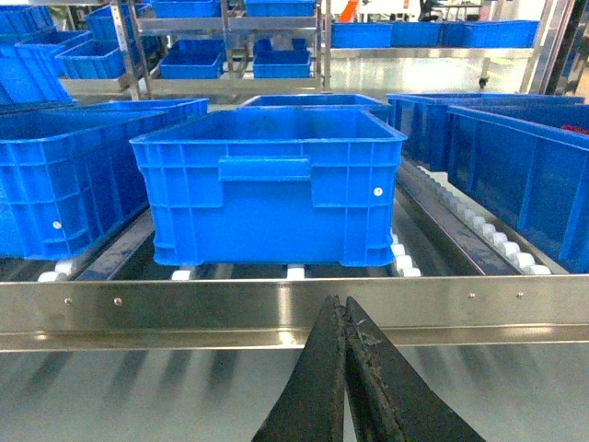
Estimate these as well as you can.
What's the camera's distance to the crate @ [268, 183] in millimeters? 420 millimeters
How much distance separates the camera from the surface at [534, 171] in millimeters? 523 millimeters
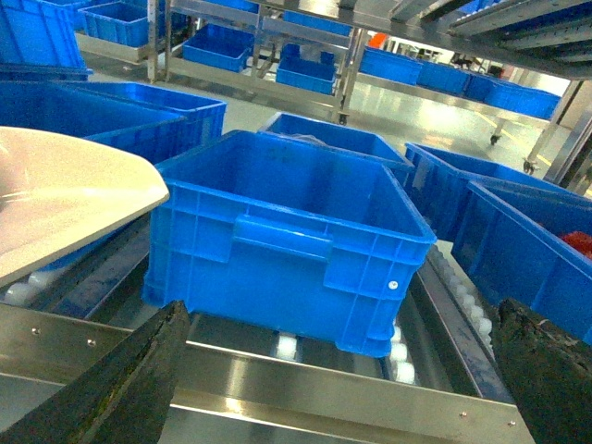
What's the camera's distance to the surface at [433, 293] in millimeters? 597 millimeters
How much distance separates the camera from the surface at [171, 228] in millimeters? 388 millimeters
